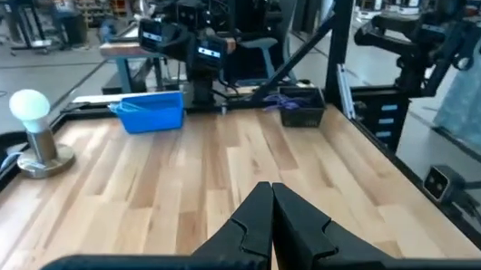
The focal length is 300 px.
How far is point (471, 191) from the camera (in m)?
1.963
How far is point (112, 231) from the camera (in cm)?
43.9
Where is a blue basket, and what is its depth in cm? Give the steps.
Location: (161, 117)
Opposite edges: (119, 116), (182, 109)
Apparent size = √((182 − 119)² + (116 − 109)²) = 63 px
True size ≈ 14.6 cm
Depth = focal length × true size ÷ apparent size = 300 × 14.6 ÷ 63 = 69.5 cm
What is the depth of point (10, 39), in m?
4.994
